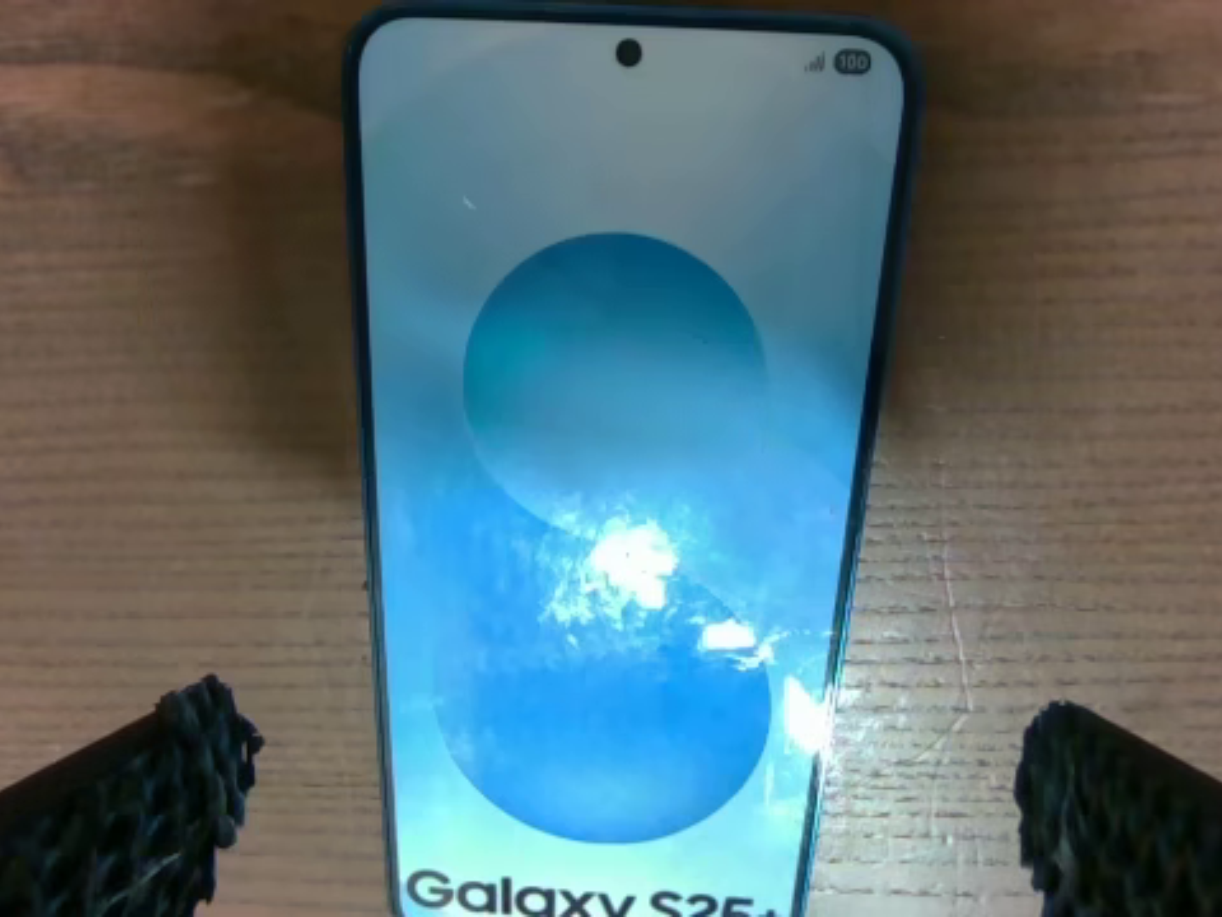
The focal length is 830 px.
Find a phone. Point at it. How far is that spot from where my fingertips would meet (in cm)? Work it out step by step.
Where the fingertips would meet: pixel (624, 751), depth ≈ 9.5 cm
Phone: pixel (630, 166), depth ≈ 10.7 cm
Forward = object depth - fingertip depth = 10.7 - 9.5 = 1.2 cm
Right of the fingertips ≈ 0.1 cm
Down from the fingertips ≈ -7.1 cm
Total distance = √(forward² + right² + down²) = √(1.2² + 0.1² + (-7.1)²) = 7.2 cm
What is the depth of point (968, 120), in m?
0.113
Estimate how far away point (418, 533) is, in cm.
12.5
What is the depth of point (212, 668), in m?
0.144
